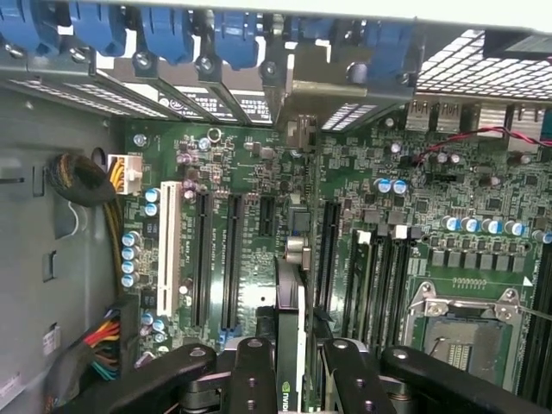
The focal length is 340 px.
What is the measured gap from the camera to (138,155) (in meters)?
0.218

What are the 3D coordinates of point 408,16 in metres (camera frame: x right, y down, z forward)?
(0.025, -0.037, 0.063)

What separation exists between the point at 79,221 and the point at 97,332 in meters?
0.065

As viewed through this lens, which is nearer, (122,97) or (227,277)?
(122,97)

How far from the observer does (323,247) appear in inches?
8.67

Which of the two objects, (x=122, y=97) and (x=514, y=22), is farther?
(x=122, y=97)

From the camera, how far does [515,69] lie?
0.130 m

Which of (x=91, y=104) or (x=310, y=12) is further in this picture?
(x=91, y=104)

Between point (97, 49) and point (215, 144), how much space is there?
120 millimetres

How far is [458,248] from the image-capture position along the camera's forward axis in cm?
21.9

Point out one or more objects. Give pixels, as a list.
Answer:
- gpu [289,297]

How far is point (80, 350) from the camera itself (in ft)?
0.588

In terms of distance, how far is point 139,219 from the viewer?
22.2 cm

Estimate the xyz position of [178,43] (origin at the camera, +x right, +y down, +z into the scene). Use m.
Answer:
(-0.027, -0.047, 0.094)

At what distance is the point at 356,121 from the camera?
159 mm

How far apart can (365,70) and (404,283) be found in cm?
16.0

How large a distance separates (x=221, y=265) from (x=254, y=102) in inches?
4.67

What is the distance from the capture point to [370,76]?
0.103 meters
